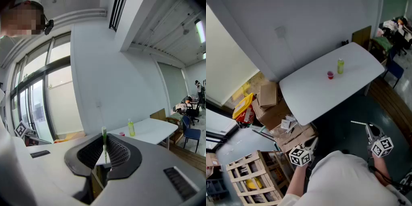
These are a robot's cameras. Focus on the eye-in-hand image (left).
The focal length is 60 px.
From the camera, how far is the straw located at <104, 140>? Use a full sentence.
The straw located at <104, 140> sits 99 millimeters from the camera.
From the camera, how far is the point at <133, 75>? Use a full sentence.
The point at <133, 75> sits 1167 millimeters from the camera.
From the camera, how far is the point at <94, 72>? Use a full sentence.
The point at <94, 72> sits 1105 millimeters from the camera.
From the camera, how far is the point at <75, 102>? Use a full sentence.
The point at <75, 102> sits 1360 millimeters from the camera.
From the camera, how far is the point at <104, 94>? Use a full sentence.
The point at <104, 94> sits 1090 millimeters from the camera.
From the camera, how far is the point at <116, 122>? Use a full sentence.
The point at <116, 122> sits 1070 millimeters from the camera.
